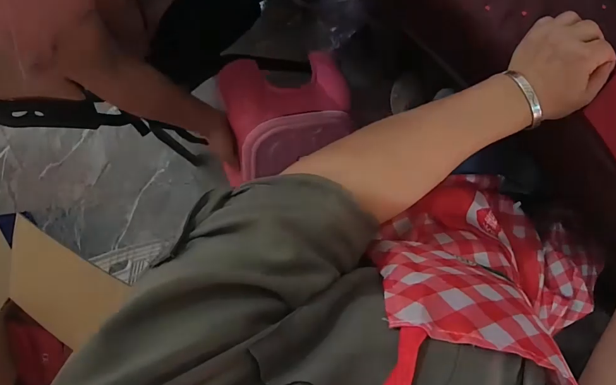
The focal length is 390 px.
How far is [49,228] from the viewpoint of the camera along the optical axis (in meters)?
1.442

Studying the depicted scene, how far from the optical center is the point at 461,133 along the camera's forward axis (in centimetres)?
30.1

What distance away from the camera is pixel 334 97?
69.7 centimetres

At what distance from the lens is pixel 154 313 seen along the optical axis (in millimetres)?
148

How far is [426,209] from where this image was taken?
379mm

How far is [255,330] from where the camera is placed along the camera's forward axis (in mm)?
162

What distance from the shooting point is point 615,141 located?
11.09 inches

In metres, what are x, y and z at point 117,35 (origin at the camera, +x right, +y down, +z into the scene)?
(-0.300, -0.241, 0.511)

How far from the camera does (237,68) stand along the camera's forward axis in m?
0.691

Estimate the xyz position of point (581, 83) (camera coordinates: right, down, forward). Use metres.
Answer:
(0.231, -0.100, 0.265)

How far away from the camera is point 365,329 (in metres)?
0.186

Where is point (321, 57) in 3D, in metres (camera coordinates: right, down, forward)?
(0.020, -0.261, 0.720)
